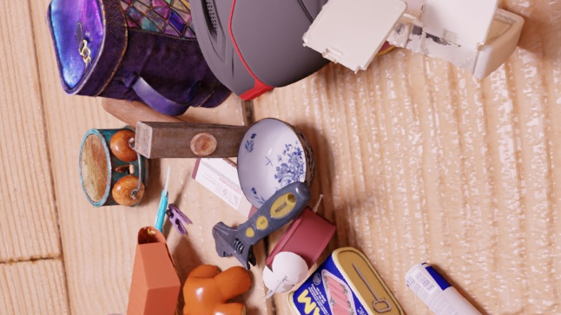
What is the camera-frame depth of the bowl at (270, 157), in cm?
94.9
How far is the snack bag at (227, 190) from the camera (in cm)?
103.7
